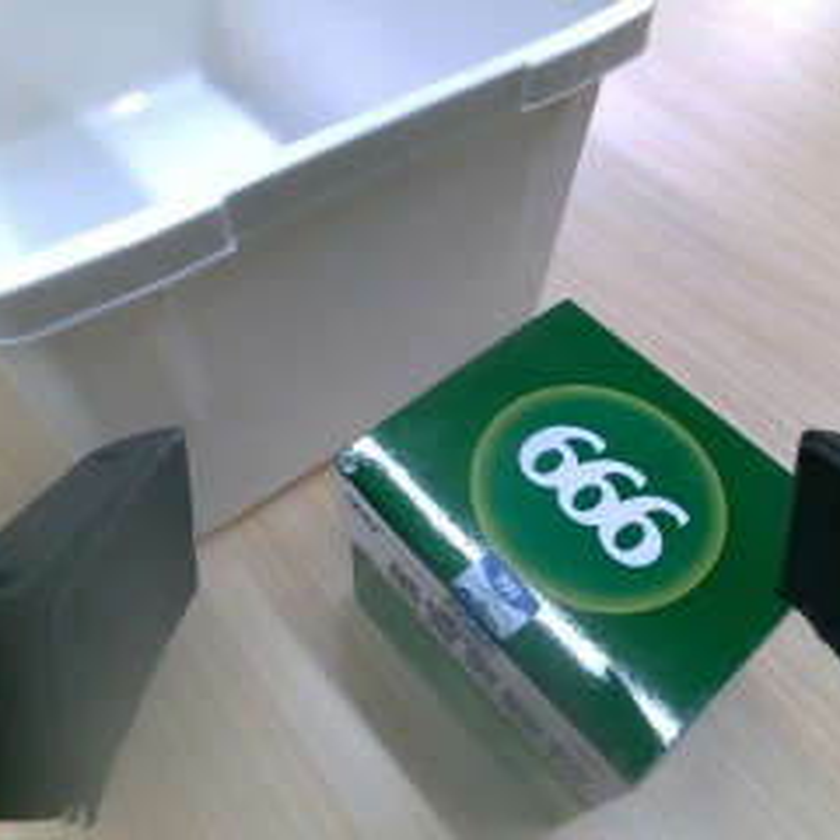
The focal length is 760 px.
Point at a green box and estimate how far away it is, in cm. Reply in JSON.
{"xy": [568, 509], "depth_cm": 15.7}
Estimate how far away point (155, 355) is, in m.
0.157
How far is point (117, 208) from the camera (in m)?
0.316
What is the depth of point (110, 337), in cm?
14.4
